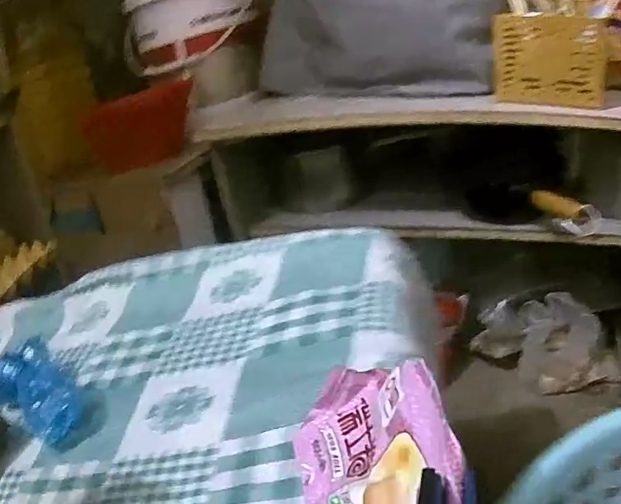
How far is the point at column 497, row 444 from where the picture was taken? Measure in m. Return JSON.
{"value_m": 0.810}
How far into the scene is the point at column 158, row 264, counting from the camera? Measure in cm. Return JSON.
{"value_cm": 51.3}
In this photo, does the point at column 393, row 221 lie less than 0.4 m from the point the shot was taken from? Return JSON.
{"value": false}
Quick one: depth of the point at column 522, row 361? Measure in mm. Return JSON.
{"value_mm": 886}
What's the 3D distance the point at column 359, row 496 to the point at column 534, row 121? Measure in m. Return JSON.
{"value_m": 0.614}
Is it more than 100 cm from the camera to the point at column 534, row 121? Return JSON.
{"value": false}
